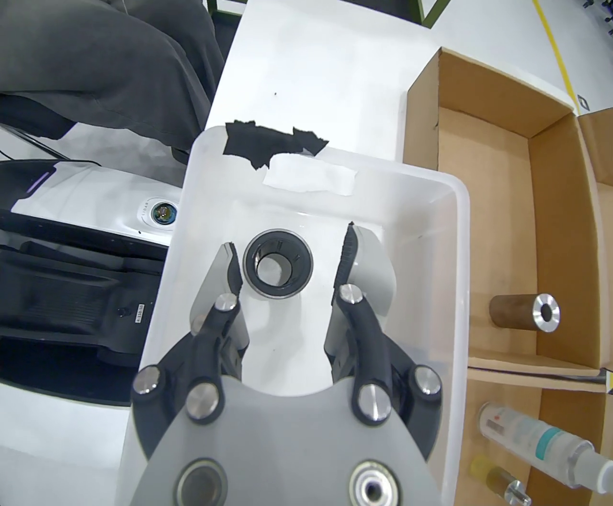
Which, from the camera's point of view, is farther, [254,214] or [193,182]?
[254,214]

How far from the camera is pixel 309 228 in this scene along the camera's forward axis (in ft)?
0.815

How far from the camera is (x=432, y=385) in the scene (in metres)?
0.066

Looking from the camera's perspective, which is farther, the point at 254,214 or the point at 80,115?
the point at 80,115

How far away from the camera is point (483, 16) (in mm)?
1364

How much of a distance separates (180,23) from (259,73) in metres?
0.268

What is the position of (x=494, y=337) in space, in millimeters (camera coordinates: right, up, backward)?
(230, -110, -251)

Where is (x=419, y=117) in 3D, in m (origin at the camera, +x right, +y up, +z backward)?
(0.138, 0.144, -0.253)

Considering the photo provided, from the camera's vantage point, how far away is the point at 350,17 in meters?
0.318

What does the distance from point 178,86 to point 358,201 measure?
38.4cm

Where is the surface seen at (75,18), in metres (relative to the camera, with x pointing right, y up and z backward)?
(-0.311, 0.313, -0.272)

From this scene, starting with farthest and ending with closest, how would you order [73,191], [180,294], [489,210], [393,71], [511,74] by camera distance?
[73,191]
[511,74]
[393,71]
[489,210]
[180,294]

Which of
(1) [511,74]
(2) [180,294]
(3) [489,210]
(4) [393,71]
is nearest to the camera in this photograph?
(2) [180,294]

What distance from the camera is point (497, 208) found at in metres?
0.284

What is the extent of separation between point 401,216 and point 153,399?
0.234 meters

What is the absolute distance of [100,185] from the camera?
1.459 feet

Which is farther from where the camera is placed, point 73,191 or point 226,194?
point 73,191

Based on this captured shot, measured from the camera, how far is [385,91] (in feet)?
0.982

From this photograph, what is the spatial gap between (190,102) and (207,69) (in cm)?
10.4

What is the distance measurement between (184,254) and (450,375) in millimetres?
188

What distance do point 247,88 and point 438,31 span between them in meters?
1.710

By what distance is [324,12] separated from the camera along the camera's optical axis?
31.3 centimetres

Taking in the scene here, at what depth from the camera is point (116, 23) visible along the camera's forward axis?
0.966 feet
